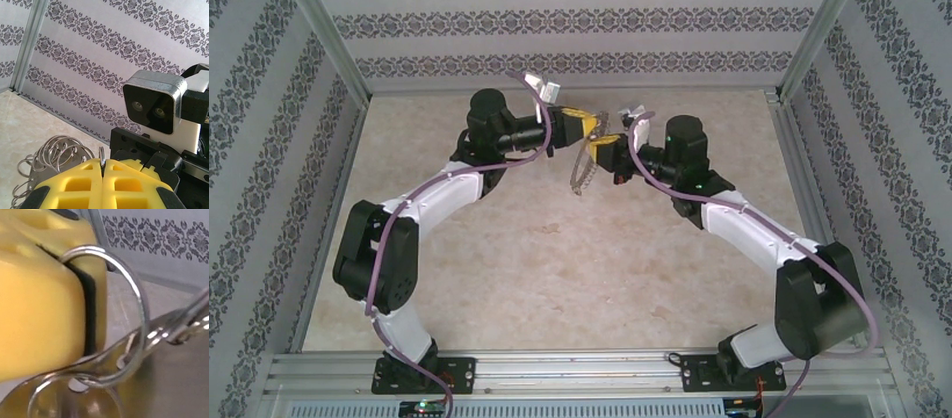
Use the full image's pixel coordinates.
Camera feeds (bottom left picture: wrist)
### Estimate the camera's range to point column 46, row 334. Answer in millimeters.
The depth is 60 mm.

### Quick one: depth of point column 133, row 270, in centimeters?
Close to 81.7 cm.

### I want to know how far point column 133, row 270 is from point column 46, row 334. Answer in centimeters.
Estimated: 76.6 cm.

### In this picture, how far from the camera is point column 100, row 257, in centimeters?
6.9 cm from the camera.

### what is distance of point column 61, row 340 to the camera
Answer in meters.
That's 0.060 m.

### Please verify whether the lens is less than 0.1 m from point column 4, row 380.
yes

